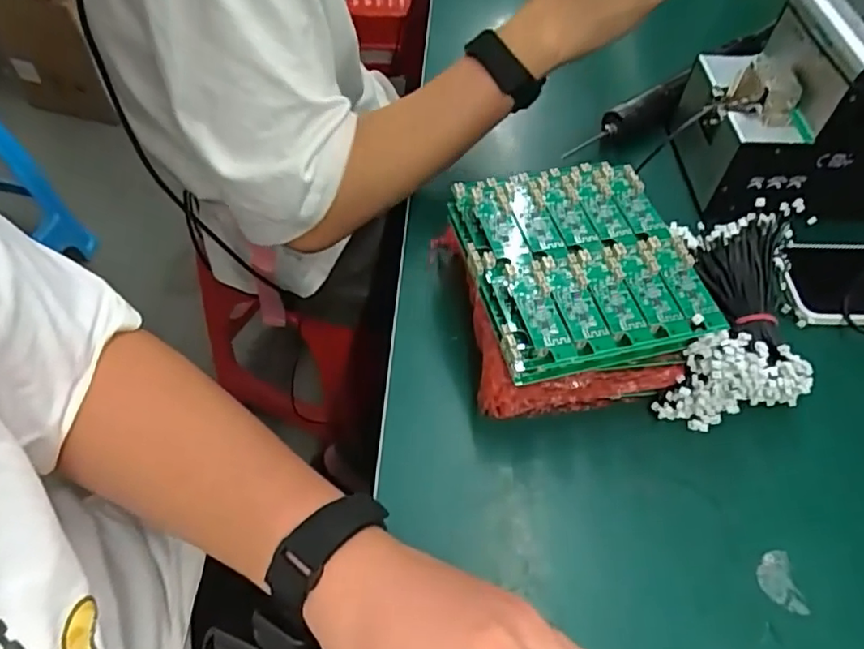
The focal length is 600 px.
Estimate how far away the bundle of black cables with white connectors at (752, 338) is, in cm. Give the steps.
Edge pixels: (700, 223), (700, 431)
Real size ≈ 14.6 cm
Size in the image = 431 − 223 = 208 px
Depth = focal length × real size / size in the image = 600 × 14.6 / 208 = 42.1 cm
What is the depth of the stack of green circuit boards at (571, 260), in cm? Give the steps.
Edge pixels: (548, 168), (628, 367)
Real size ≈ 14.1 cm
Size in the image = √((628 − 548)² + (367 − 168)²) = 214 px
Depth = focal length × real size / size in the image = 600 × 14.1 / 214 = 39.5 cm
